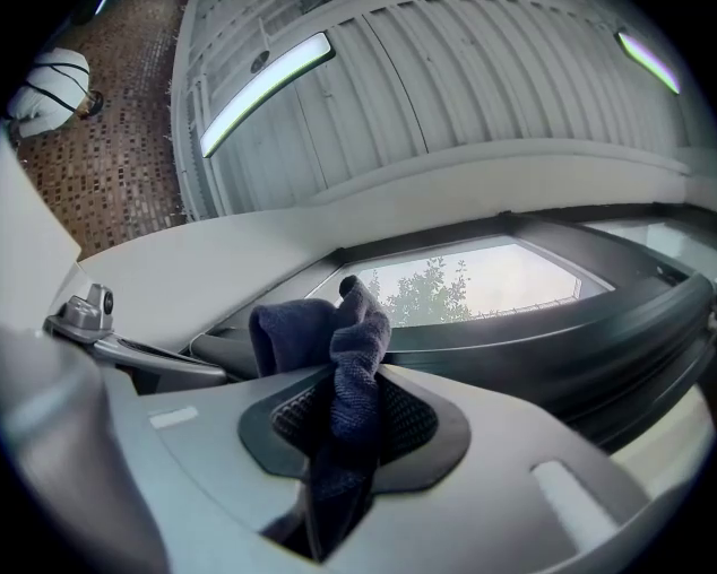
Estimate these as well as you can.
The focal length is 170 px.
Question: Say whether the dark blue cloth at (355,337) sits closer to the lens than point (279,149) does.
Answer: yes

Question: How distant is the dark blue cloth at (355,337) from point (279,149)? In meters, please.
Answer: It comes to 1.663 meters.

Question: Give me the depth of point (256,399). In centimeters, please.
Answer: Looks like 5.3 centimeters.

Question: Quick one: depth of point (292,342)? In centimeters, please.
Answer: Approximately 10.3 centimeters.

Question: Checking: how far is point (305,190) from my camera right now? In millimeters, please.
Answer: 1213 millimeters.

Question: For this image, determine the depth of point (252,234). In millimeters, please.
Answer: About 515 millimeters.

